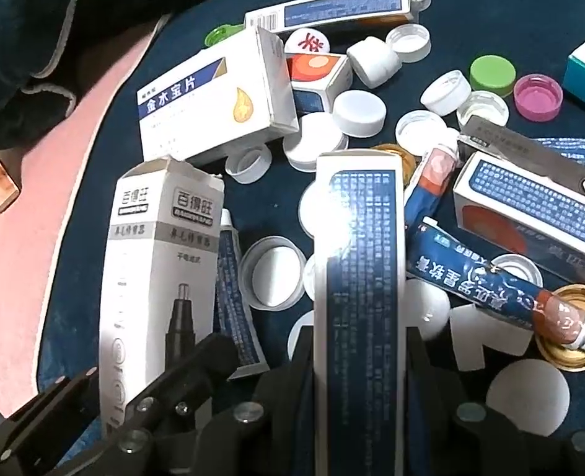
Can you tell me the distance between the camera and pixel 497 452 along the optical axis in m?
0.057

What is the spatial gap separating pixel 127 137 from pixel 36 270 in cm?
16.0

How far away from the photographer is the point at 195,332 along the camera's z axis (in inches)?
5.77

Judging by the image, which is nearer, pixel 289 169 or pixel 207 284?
pixel 207 284

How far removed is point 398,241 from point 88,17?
0.481 metres

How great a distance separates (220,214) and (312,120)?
3.85 inches

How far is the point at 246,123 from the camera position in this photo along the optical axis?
0.199m

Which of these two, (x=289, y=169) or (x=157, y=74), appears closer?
(x=289, y=169)

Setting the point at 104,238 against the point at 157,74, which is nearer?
the point at 104,238

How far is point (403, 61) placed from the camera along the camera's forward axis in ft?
0.747

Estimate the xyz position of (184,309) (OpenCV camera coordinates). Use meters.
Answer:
(-0.042, 0.027, 0.140)

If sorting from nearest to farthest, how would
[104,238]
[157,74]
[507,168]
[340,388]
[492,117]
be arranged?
[340,388], [507,168], [492,117], [104,238], [157,74]

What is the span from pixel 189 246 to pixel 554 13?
0.951ft

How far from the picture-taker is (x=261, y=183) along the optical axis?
236 millimetres

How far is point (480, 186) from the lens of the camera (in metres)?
0.144

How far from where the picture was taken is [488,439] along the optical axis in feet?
0.200

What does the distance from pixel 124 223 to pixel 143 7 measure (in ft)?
1.296

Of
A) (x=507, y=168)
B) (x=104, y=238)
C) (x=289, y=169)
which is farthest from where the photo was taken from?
(x=104, y=238)

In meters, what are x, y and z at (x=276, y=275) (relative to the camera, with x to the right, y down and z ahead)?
(-0.009, 0.020, 0.207)

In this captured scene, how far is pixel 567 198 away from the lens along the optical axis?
0.407ft

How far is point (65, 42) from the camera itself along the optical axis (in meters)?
0.340

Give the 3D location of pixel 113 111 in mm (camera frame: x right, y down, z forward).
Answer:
(-195, -133, 360)

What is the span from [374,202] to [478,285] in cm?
7.3
